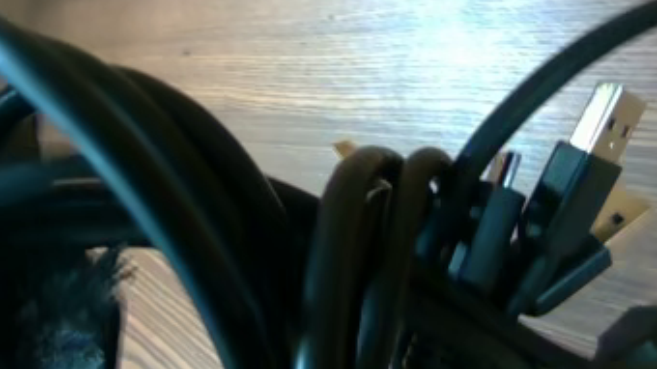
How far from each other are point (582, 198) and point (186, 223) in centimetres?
7.4

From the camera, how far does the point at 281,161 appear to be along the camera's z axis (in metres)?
0.409

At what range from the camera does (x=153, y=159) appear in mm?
72

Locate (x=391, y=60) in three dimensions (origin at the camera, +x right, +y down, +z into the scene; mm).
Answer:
(34, -68, 345)

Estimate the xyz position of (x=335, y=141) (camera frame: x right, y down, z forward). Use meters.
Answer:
(0.004, -0.025, 0.373)

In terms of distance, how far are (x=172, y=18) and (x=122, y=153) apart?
0.482 meters

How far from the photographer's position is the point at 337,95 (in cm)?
37.5

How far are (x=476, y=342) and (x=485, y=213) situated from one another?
24mm

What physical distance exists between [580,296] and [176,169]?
0.764 ft

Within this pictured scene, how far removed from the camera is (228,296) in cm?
7.4

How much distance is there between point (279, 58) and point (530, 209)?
0.319 metres

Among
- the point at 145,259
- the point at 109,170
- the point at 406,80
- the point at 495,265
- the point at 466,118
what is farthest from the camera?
the point at 145,259

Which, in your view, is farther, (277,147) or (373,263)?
(277,147)

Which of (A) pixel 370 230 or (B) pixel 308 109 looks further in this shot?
(B) pixel 308 109

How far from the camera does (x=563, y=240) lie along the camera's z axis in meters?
0.114

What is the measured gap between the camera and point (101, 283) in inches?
3.47

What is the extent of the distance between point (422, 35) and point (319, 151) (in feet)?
0.312

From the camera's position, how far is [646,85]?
249mm

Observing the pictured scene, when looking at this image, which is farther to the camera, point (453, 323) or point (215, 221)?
point (453, 323)

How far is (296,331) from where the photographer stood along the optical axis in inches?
3.01

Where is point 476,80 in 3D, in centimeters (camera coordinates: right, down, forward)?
(7.2, -5.1, 30.6)

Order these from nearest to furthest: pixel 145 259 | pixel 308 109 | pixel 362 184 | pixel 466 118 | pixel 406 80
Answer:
pixel 362 184, pixel 466 118, pixel 406 80, pixel 308 109, pixel 145 259

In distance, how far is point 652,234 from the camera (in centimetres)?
24.6
